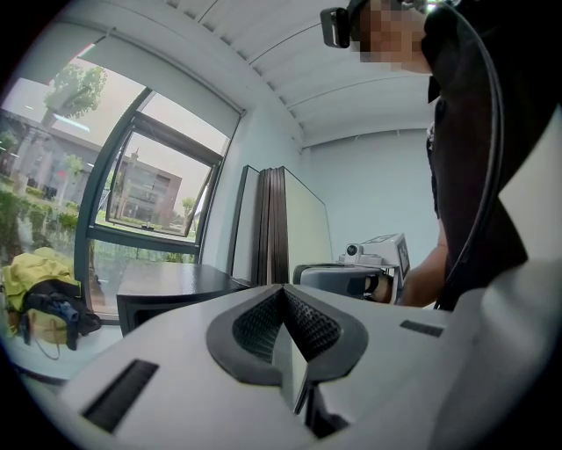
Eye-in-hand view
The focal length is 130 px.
What's the camera depth reading for the spot at pixel (319, 250) (centimeters)? Use a full sentence.
Answer:
The spot at pixel (319, 250) sits 112 centimeters from the camera.
Tell me how far into the scene the spot at pixel (225, 169) sits, measured from the camera. I need it in centimeters. Use a full sentence.
Answer:
Looking through the camera, the spot at pixel (225, 169) is about 107 centimeters away.
Order the spot at pixel (223, 155) and the spot at pixel (300, 261) by distance to the camera: which is closest? Use a full sentence.
Answer:
Between the spot at pixel (300, 261) and the spot at pixel (223, 155), the nearer to the camera turns out to be the spot at pixel (300, 261).
